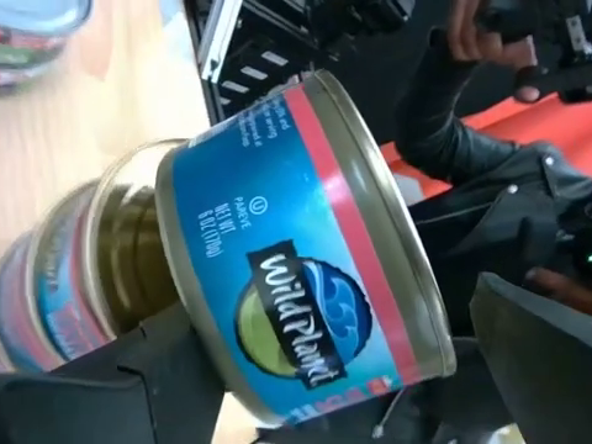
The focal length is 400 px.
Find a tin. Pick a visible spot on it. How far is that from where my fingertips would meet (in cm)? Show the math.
Where the fingertips would meet: pixel (355, 295), depth ≈ 11.0 cm
Tin: pixel (302, 273), depth ≈ 7.4 cm
Forward = object depth - fingertip depth = 7.4 - 11.0 = -3.6 cm
Right of the fingertips ≈ -1.3 cm
Down from the fingertips ≈ -1.0 cm
Straight-line distance = √(forward² + right² + down²) = √((-3.6)² + (-1.3)² + (-1.0)²) = 4.0 cm
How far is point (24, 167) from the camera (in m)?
0.208
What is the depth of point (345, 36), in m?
0.589
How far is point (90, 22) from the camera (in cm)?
26.7
